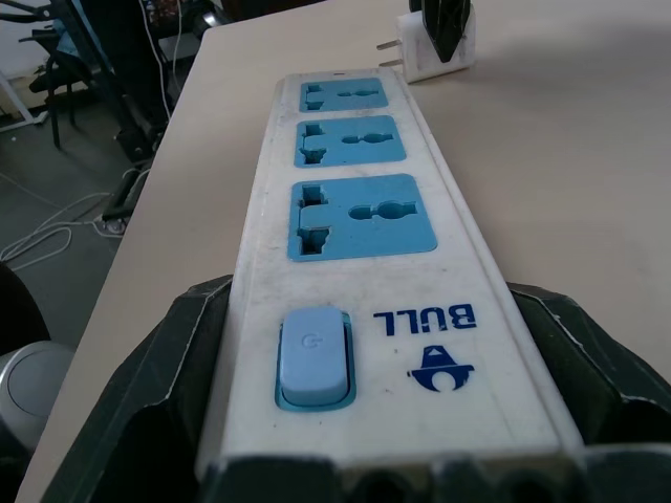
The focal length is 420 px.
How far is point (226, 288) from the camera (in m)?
0.08
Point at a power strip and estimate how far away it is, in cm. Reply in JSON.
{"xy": [379, 343], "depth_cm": 6.9}
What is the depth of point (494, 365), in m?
0.07
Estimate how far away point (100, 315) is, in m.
0.16
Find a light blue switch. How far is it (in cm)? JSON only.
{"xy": [312, 346], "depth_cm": 6.6}
